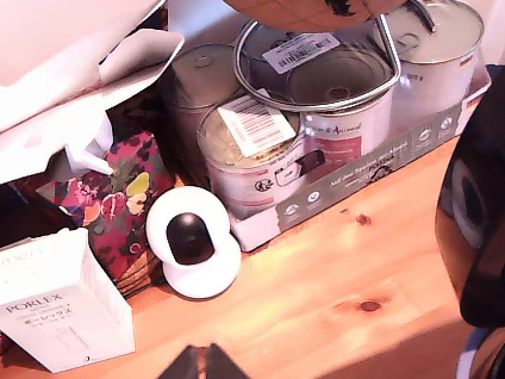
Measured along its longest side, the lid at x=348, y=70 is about 9cm.
